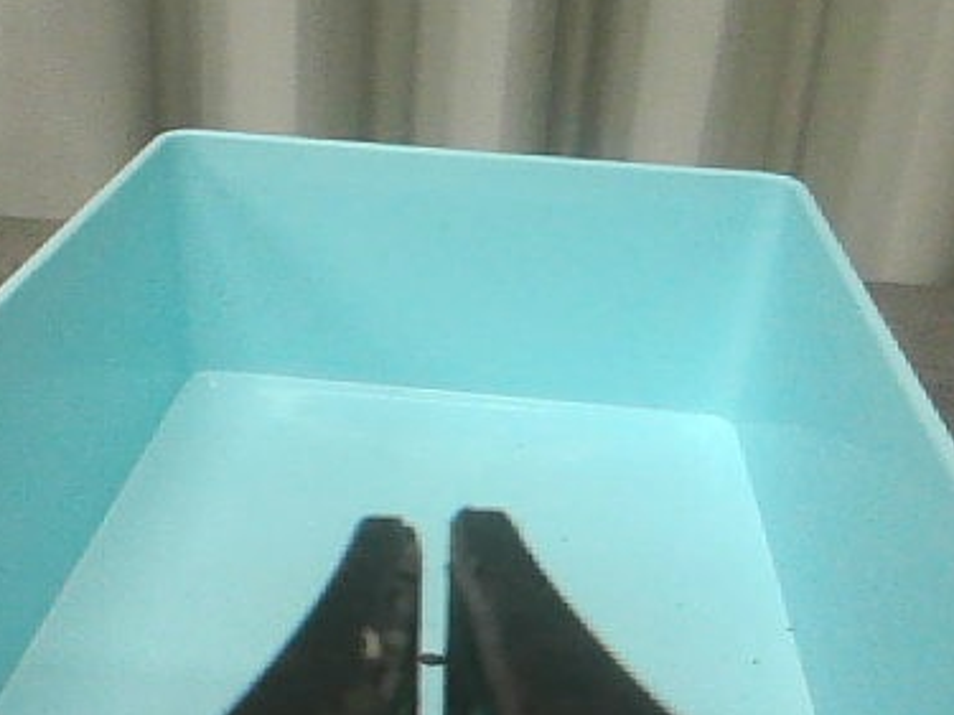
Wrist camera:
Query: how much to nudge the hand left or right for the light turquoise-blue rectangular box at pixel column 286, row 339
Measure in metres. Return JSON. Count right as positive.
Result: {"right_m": -0.05}
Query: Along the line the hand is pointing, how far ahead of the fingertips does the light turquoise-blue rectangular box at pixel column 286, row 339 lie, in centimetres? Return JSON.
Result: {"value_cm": 36}
